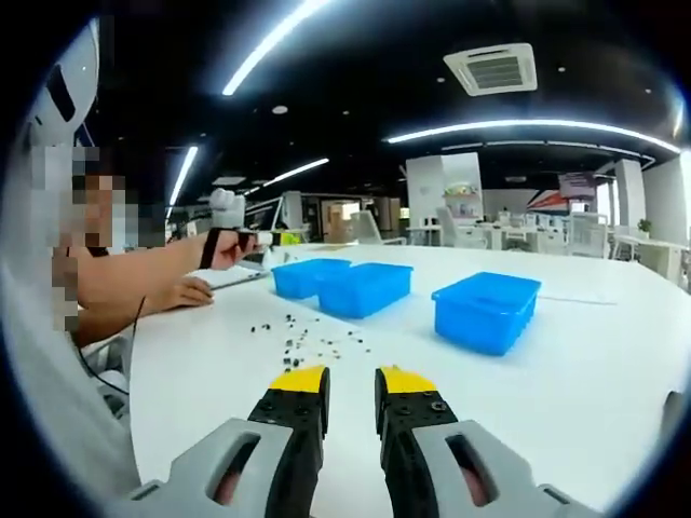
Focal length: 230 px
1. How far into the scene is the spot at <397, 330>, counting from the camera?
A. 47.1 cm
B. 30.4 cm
B
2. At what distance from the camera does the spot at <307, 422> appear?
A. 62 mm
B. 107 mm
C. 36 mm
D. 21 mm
A
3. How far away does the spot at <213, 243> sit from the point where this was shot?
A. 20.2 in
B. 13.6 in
B
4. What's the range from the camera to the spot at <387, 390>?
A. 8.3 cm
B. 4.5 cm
A
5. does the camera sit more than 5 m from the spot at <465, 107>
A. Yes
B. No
B
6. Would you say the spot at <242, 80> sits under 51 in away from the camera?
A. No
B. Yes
A
